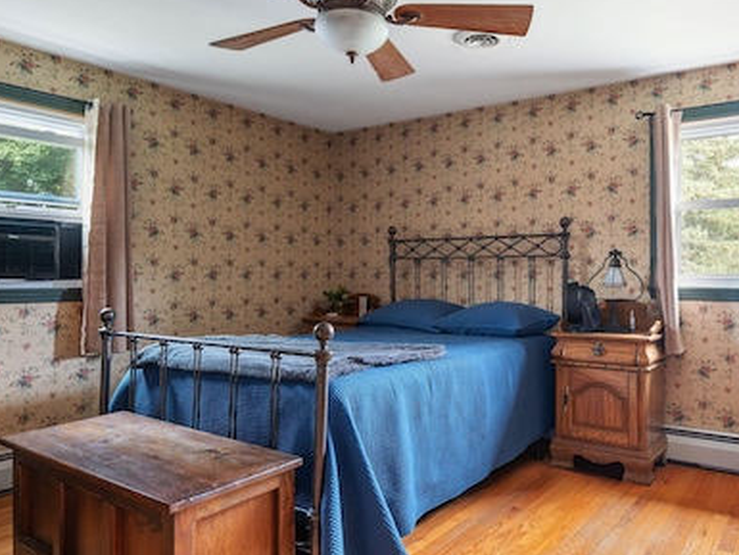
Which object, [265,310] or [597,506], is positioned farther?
[265,310]

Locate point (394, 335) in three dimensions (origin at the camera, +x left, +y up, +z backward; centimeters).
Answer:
(-17, -37, -380)

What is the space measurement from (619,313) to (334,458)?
2176mm

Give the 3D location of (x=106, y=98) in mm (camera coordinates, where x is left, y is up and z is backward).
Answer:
(1514, 1056, -3742)

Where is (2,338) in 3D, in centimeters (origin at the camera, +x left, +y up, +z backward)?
(183, -31, -337)

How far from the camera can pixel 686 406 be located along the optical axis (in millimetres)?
3254

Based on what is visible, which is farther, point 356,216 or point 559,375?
point 356,216

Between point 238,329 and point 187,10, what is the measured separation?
226 centimetres

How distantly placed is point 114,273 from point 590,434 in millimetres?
2833

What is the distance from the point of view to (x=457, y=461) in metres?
2.70

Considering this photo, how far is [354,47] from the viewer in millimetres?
2125

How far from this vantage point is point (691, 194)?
10.8 ft

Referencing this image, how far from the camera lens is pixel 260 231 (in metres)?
4.56

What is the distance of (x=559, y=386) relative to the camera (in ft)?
10.8

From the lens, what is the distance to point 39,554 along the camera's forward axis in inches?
93.2

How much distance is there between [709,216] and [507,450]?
1804 mm

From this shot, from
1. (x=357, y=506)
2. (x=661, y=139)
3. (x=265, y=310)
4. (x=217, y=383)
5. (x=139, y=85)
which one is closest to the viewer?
(x=357, y=506)

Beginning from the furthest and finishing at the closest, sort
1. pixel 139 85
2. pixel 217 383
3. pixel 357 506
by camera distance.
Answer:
pixel 139 85, pixel 217 383, pixel 357 506

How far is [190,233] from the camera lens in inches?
163

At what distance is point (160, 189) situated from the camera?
3968 mm

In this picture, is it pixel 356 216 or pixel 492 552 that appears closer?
pixel 492 552

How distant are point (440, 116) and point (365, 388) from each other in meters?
2.77

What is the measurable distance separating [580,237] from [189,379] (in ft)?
7.99
